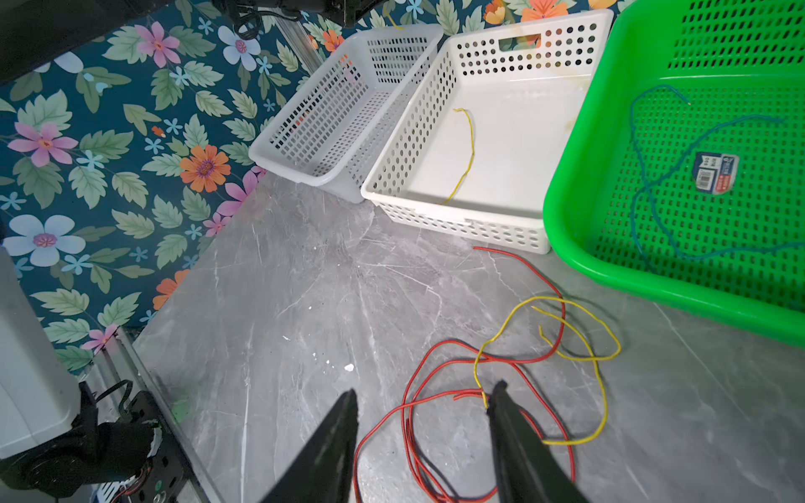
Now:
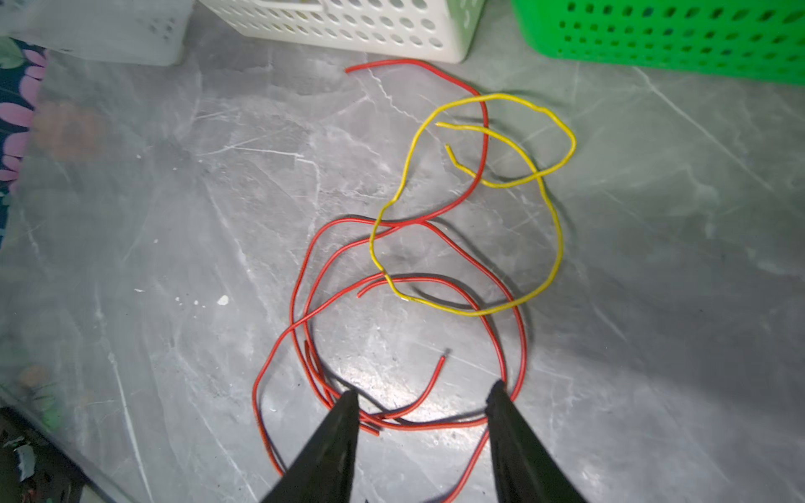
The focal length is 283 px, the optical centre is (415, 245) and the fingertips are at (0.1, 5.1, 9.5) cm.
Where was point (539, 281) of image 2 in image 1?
[588, 432]
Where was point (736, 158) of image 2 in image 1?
[727, 393]
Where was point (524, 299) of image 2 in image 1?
[576, 442]
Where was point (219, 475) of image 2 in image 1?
out of view
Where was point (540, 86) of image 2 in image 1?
[600, 302]
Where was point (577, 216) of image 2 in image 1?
[618, 395]
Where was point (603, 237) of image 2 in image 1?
[635, 416]
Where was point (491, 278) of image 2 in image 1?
[554, 418]
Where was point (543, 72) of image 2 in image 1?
[603, 294]
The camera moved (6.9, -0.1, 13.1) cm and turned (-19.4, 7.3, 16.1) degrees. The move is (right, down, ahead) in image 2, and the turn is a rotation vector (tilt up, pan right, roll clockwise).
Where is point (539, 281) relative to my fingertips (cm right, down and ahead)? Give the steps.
Same point in image 1: (588, 432)
Lens distortion: small
Corrected for the turn = (588, 432) rotated by (19.4, -7.3, -16.1) degrees = (550, 271)
Shift in x = 550 − 539 = 11 px
Pixels from centre = 550 − 415 = 135 px
Depth = (focal length × move right − pixels from centre × move ahead) / shift = (283 × 6.9 − 135 × 13.1) / 11 = (1952.7 − 1768.5) / 11 = 184.2 / 11 = 16.7 cm
Right of the camera = (x − centre x) × depth / focal length = (539 − 415) × 16.7 / 283 = 7.3 cm
Down from the camera = (y − centre y) × depth / focal length = (281 − 245) × 16.7 / 283 = 2.1 cm
From the fingertips = (right, down, depth) − fingertips = (7.3, 2.1, 16.7) − (0.1, 5.1, 9.5) = (7.2, -3.0, 7.2) cm
Is that point where the fingertips would close? no
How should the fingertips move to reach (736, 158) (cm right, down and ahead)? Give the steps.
Same point in image 1: (727, 393)
Lens distortion: small
Corrected for the turn = (727, 393) rotated by (19.4, -7.3, -16.1) degrees = (654, 208)
Shift in x = 654 − 736 = -82 px
Pixels from centre = 654 − 415 = 239 px
Depth = (focal length × move right − pixels from centre × move ahead) / shift = (283 × 6.9 − 239 × 13.1) / (-82) = (1952.7 − 3130.9) / (-82) = -1178.2 / (-82) = 14.4 cm
Right of the camera ≈ 16.5 cm
Down from the camera ≈ -4.1 cm
From the fingertips = (right, down, depth) − fingertips = (16.5, -4.1, 14.4) − (0.1, 5.1, 9.5) = (16.4, -9.2, 4.9) cm
Is that point where the fingertips would close? no
